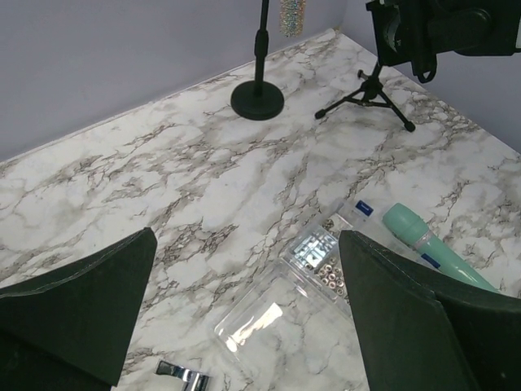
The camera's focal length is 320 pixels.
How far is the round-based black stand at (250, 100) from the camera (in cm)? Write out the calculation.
Physical size ≈ 10.6 cm
Endpoints: (231, 100), (283, 100)
Size in pixels = 283 − 231 = 52 px
Depth = focal length × physical size ÷ size in pixels = 320 × 10.6 ÷ 52 = 65.2 cm
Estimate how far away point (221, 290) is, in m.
0.445
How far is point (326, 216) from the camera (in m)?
0.520
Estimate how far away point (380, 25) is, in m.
0.445
